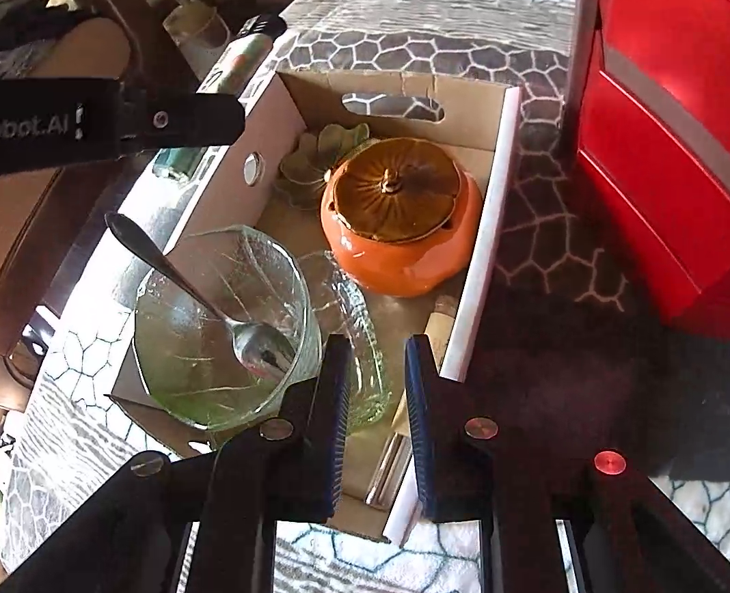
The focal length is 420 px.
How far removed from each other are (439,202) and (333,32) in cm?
30.0

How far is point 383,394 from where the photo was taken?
23.5cm

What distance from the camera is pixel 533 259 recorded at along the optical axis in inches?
9.74

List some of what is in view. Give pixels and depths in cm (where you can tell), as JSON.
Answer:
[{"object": "patterned grey-and-white table cover", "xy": [718, 507]}, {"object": "green glass bowl", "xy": [219, 329]}, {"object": "metal spoon", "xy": [260, 347], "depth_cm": 21.9}, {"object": "slim incense tube", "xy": [438, 322], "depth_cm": 23.4}]

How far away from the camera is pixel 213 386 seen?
0.700 feet

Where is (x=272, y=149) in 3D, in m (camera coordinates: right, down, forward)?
(-0.069, -0.108, 0.294)

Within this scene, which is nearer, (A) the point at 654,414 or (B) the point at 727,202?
(B) the point at 727,202

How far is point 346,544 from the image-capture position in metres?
0.212

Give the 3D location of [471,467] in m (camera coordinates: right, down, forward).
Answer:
(0.021, 0.035, 0.077)

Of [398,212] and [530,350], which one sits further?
[530,350]

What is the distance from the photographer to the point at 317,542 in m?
0.215

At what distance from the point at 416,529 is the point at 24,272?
804 mm

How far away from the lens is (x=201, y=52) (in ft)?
3.083

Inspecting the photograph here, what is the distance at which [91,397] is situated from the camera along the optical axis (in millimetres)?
284

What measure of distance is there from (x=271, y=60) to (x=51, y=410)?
1.337ft

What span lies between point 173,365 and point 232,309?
0.156 ft

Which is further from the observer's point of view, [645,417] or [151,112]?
[645,417]

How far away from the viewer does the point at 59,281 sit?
69.6 centimetres
